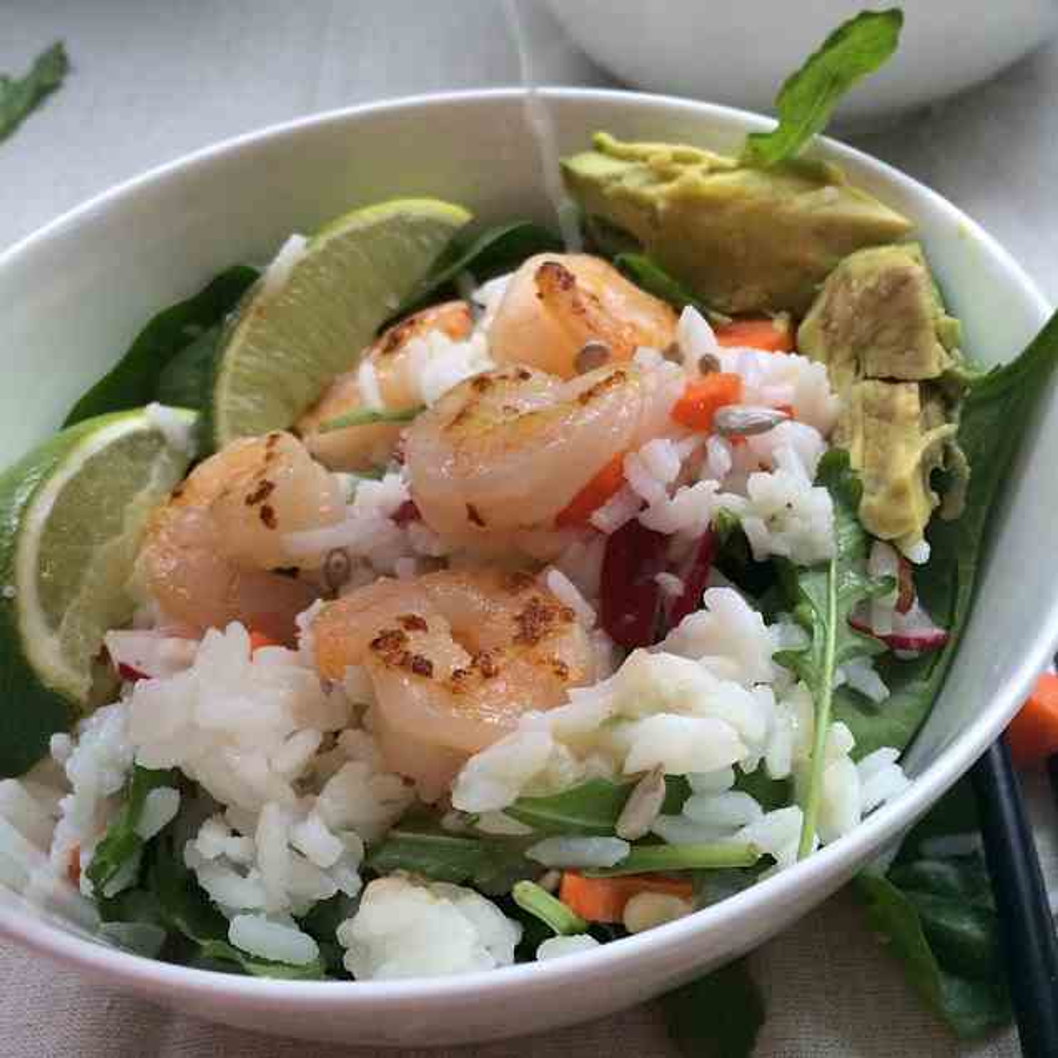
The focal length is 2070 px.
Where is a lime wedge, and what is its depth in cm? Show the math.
Pixel: (323, 311)
Edge pixels: (210, 425), (433, 198)
Span in pixels = sqrt((433 - 210)^2 + (425 - 198)^2) = 318 px
True span: about 5.9 cm
Distance = focal length * true span / span in pixels = 2070 * 5.9 / 318 = 38.4 cm
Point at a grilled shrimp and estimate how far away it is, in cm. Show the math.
Pixel: (453, 662)
Edge pixels: (320, 672), (589, 649)
Span in pixels = sqrt((589 - 320)^2 + (672 - 649)^2) = 270 px
True span: about 3.9 cm
Distance = focal length * true span / span in pixels = 2070 * 3.9 / 270 = 29.9 cm
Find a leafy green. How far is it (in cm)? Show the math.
Pixel: (832, 619)
Edge pixels: (802, 855), (845, 453)
Span in pixels = sqrt((845 - 802)^2 + (855 - 453)^2) = 404 px
True span: about 6.1 cm
Distance = focal length * true span / span in pixels = 2070 * 6.1 / 404 = 31.3 cm
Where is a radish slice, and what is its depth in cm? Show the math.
Pixel: (632, 584)
Edge pixels: (627, 647), (636, 519)
Span in pixels = sqrt((636 - 627)^2 + (647 - 519)^2) = 128 px
True span: about 1.9 cm
Distance = focal length * true span / span in pixels = 2070 * 1.9 / 128 = 30.7 cm
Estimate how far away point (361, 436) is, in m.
0.36
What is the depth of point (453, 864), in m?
0.29
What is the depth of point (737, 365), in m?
0.34
